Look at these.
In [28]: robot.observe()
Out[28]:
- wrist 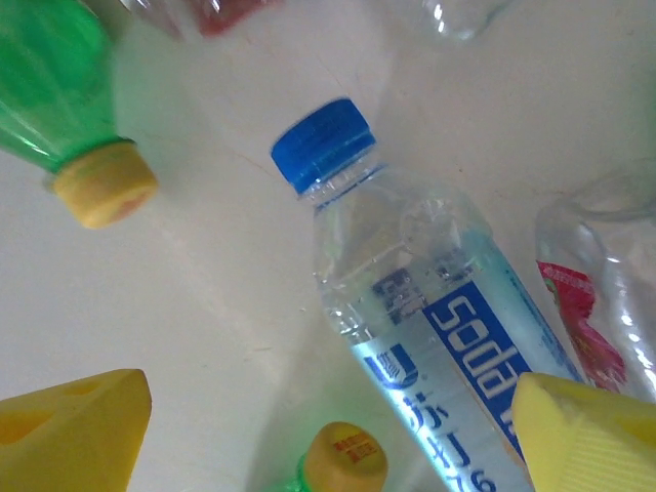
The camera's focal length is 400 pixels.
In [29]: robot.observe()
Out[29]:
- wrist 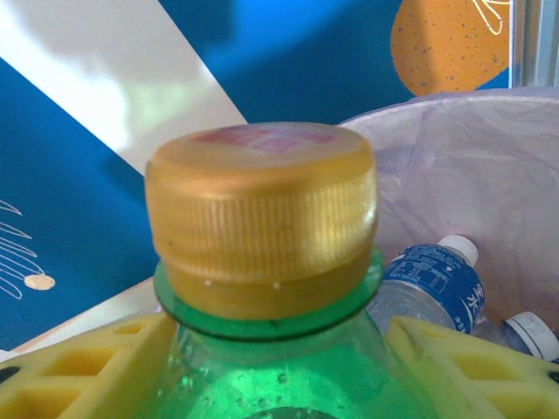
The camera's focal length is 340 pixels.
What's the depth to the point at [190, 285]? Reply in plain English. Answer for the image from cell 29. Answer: The estimated depth of the point at [190, 285] from the camera is 60mm.
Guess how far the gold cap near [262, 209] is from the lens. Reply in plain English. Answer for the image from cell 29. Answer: Seen from the camera, the gold cap near [262, 209] lies at a depth of 54mm.
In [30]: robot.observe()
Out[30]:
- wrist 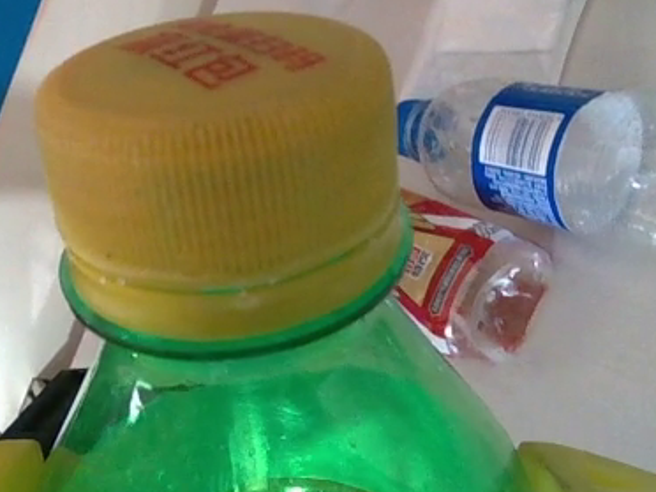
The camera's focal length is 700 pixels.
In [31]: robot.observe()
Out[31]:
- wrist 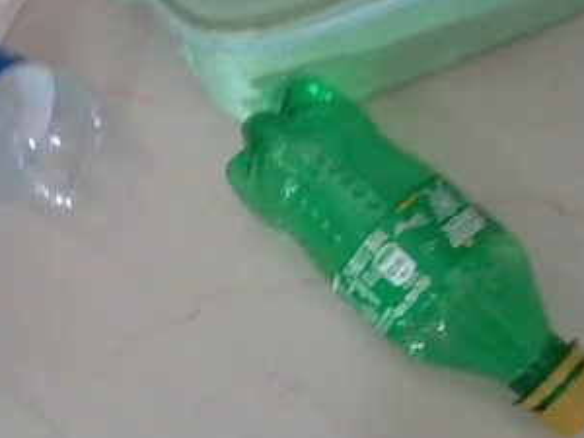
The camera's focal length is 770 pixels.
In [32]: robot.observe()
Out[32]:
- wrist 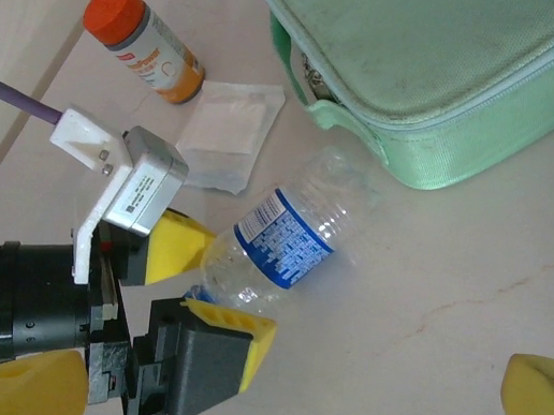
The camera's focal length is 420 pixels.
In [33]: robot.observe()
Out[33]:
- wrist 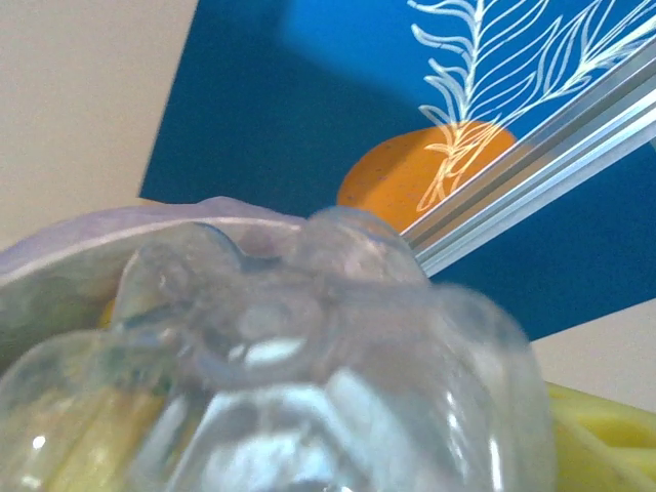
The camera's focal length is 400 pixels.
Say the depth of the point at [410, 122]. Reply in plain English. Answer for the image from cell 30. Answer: The distance between the lens and the point at [410, 122] is 342mm.
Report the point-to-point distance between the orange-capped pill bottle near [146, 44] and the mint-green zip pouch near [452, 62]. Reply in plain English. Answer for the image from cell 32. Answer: A string stretched from the orange-capped pill bottle near [146, 44] to the mint-green zip pouch near [452, 62] would measure 264mm.
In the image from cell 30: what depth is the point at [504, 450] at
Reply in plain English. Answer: The point at [504, 450] sits 85mm from the camera.
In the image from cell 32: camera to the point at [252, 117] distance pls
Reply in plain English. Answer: From the lens, the point at [252, 117] is about 379mm away.
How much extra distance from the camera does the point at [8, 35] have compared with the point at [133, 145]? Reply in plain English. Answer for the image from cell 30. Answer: Compared with the point at [133, 145], the point at [8, 35] is farther from the lens by 528mm.
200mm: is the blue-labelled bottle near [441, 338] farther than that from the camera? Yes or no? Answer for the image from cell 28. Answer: No
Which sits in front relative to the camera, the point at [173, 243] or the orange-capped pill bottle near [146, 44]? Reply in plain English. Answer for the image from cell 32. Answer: In the comparison between the point at [173, 243] and the orange-capped pill bottle near [146, 44], the closer to the camera is the point at [173, 243].
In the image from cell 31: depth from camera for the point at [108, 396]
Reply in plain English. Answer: The point at [108, 396] sits 334mm from the camera.
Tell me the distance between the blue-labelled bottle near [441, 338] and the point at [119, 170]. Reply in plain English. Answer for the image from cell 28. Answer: As the crow flies, the blue-labelled bottle near [441, 338] to the point at [119, 170] is 114mm.
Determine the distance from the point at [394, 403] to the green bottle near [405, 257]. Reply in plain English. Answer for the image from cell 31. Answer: Measured in 3D, the distance from the point at [394, 403] to the green bottle near [405, 257] is 77mm.
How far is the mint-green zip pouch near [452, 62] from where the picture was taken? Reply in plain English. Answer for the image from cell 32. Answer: The mint-green zip pouch near [452, 62] has a depth from the camera of 212mm.
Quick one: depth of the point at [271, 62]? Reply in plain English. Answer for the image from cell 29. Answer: The picture puts the point at [271, 62] at a depth of 295mm.
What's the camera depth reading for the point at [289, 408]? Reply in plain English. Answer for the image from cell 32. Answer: The point at [289, 408] appears at a camera distance of 270mm.
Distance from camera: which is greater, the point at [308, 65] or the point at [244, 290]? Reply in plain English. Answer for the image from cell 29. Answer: Ranking the point at [308, 65] and the point at [244, 290] by depth, the farther comes out as the point at [308, 65].
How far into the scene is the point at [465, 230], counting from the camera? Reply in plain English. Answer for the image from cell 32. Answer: The point at [465, 230] is at a depth of 265mm.
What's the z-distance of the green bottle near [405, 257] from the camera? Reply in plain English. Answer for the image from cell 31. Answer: The estimated depth of the green bottle near [405, 257] from the camera is 275mm.
